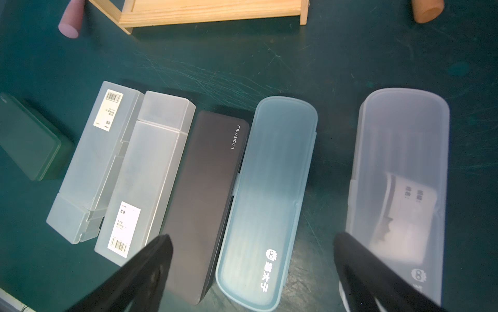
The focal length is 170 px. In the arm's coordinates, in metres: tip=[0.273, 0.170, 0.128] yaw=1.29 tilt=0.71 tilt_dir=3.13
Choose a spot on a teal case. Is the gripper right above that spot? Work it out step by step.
Teal case: pixel (268, 190)
Spot straight below the gripper: (270, 219)
Error right in the picture ~ -0.001 m
Error up in the picture ~ 0.029 m
Picture right, in the arm's axes = (cos(yaw), sin(yaw)) = (cos(1.29), sin(1.29)) = (0.277, 0.961)
Picture up, in the arm's axes = (-sin(yaw), cos(yaw)) = (-0.961, 0.277)
Move = error right * picture right + error up * picture up = -0.001 * (0.277, 0.961) + 0.029 * (-0.961, 0.277) = (-0.028, 0.007) m
New position = tip + move = (0.273, 0.170) + (-0.028, 0.007) = (0.245, 0.177) m
Length of the move = sqrt((-0.028)**2 + 0.007**2) = 0.029 m
Lined up (within 0.02 m)? 0.029 >= 0.02, so no
